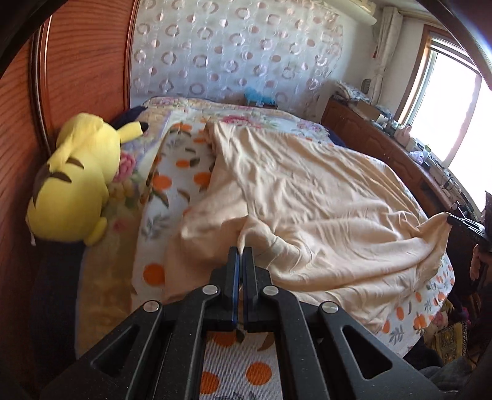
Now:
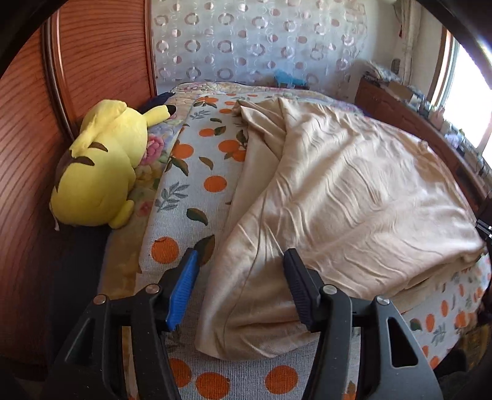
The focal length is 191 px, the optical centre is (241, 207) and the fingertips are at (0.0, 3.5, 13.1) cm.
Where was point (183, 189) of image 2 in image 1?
[166, 220]
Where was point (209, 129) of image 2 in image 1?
[184, 160]
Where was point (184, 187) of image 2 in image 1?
[166, 218]
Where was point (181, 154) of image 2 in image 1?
[161, 185]
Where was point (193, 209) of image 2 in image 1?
[175, 239]
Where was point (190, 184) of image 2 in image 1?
[171, 216]
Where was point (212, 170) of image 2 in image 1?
[189, 203]
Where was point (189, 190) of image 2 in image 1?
[170, 222]
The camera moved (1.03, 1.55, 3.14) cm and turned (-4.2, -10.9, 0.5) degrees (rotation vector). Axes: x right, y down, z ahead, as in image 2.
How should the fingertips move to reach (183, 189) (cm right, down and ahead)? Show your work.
Match in image 1: (166, 220)
Lens distortion: too large to triangulate
Depth by eye ≈ 16.2 cm
Right of the camera ≈ -5.1 cm
Down from the camera ≈ -1.6 cm
From the fingertips = (right, down, depth) - fingertips = (-5.1, -1.6, 16.2) - (0.0, 3.5, 13.1) = (-5.1, -5.1, 3.1) cm
Between the fingers? no
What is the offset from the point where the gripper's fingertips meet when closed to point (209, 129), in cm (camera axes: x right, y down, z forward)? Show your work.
Match in image 1: (184, 160)
Lens distortion: too large to triangulate
Depth by eye ≈ 22.8 cm
Right of the camera ≈ -4.1 cm
Down from the camera ≈ -10.0 cm
From the fingertips = (right, down, depth) - fingertips = (-4.1, -10.0, 22.8) - (0.0, 3.5, 13.1) = (-4.1, -13.5, 9.7) cm
Between the fingers? no
